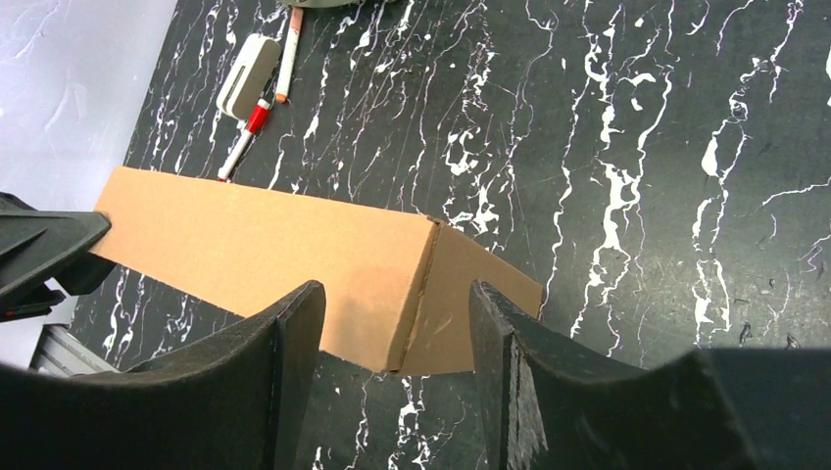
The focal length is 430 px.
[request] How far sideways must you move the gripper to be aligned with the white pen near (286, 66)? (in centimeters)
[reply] Probably 14.0 cm left.
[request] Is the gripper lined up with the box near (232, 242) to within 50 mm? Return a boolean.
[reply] false
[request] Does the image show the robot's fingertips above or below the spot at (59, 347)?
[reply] The robot's fingertips appear above the spot at (59, 347) in the image.
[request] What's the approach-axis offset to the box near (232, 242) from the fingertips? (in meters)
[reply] About 0.053 m.
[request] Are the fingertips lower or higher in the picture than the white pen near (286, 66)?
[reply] The fingertips are lower in the picture.
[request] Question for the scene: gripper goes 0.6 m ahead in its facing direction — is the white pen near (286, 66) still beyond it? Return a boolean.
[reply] false
